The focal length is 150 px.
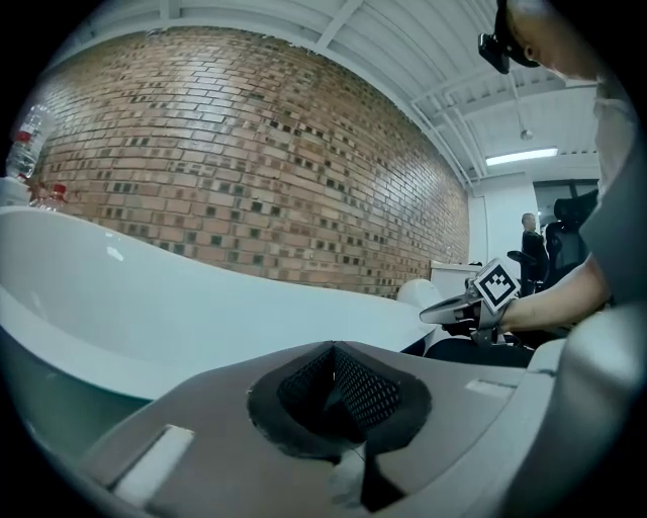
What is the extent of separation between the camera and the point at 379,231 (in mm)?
1021

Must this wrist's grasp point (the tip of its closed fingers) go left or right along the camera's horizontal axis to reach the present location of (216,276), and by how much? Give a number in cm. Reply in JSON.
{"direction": "left", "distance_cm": 45.0}

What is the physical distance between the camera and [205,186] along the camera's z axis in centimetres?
52.9

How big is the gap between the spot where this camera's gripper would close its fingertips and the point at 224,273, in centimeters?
62.0

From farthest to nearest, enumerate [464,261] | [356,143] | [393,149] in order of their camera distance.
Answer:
[464,261]
[393,149]
[356,143]

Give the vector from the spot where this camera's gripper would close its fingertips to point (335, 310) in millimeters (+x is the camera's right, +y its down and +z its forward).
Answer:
(41, 208, 658)

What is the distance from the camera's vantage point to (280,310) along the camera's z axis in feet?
2.143

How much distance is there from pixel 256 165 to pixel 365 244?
0.761m

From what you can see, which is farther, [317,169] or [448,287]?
[448,287]

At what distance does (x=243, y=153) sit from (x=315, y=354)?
84.6 cm

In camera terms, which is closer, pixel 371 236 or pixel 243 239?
pixel 243 239

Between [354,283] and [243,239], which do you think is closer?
[243,239]

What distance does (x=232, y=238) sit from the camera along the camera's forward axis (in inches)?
23.78

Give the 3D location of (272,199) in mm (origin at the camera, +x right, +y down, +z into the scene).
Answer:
(-252, -284, 676)

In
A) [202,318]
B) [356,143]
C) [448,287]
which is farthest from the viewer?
[448,287]

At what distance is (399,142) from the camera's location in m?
1.144

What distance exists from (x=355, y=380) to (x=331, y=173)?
0.933m

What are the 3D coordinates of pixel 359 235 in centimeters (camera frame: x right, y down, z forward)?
(21.0, -15.2, 93.3)

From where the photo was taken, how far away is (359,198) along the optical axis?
92.2cm

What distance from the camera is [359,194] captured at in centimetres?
92.0

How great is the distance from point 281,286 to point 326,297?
9.13 inches

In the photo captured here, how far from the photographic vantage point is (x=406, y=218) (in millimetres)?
1181

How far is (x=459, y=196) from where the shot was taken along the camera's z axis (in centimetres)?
201.6

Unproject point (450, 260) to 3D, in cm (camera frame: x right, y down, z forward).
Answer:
(168.3, 1.2, 173.2)

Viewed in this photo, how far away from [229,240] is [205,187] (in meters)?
0.263

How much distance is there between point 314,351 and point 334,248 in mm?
770

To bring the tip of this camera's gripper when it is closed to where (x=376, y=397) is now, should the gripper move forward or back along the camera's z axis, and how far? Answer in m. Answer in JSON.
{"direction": "back", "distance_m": 0.052}
